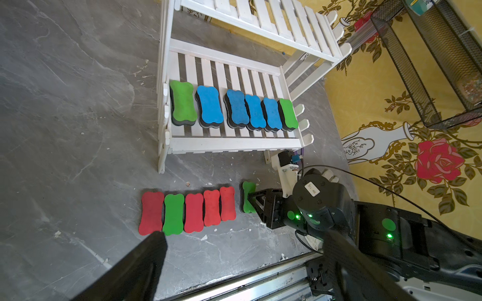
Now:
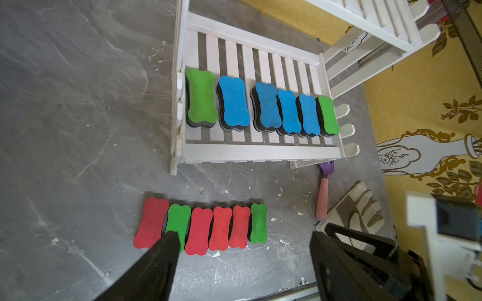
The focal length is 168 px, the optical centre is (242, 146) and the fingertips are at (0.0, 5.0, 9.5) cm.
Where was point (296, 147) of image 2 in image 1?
[263, 139]
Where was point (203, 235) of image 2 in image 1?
[198, 215]
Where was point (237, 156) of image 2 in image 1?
[214, 146]
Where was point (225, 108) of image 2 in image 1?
[202, 110]
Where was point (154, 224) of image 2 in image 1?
[153, 213]
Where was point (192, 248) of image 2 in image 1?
[190, 227]
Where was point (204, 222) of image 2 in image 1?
[197, 205]
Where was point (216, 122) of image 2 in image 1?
[196, 121]
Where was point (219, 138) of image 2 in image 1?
[199, 133]
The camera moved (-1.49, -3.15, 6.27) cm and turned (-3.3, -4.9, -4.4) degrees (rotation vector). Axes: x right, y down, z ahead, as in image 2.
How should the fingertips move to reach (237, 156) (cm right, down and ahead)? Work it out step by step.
Match in image 1: (214, 146)
Lens distortion: small
Without the rotation = (214, 146) rotated by (3.3, 4.9, 4.4) degrees = (229, 135)
Shift in y = 135 - 156 = -21 px
Pixels from centre = 135 - 146 = -11 px
Depth = (focal length * move down - pixels from centre * move ahead) / shift = (168 * (-3.15) - (-11) * 6.27) / (-21) = (-529.2 - (-68.97)) / (-21) = -460.23 / (-21) = 21.9 cm
Right of the camera = (x - centre x) * depth / focal length = (237 - 242) * 21.9 / 168 = -0.7 cm
Down from the camera = (y - centre y) * depth / focal length = (156 - 146) * 21.9 / 168 = 1.3 cm
From the fingertips = (right, down, depth) - fingertips = (-0.7, 1.3, 21.9) - (0.0, 5.0, 9.5) = (-0.7, -3.7, 12.4) cm
Between the fingers? no
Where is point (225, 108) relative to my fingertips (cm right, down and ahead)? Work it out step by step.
Match in image 1: (202, 110)
Lens distortion: small
Without the rotation = (202, 110) rotated by (3.3, 4.9, 4.4) degrees = (220, 98)
Shift in y = 98 - 108 = -10 px
Pixels from centre = 98 - 146 = -48 px
Depth = (focal length * move down - pixels from centre * move ahead) / shift = (168 * (-3.15) - (-48) * 6.27) / (-10) = (-529.2 - (-300.96)) / (-10) = -228.24 / (-10) = 22.8 cm
Right of the camera ≈ -2.3 cm
Down from the camera ≈ -4.7 cm
From the fingertips = (right, down, depth) - fingertips = (-2.3, -4.7, 22.8) - (0.0, 5.0, 9.5) = (-2.3, -9.7, 13.3) cm
Between the fingers? no
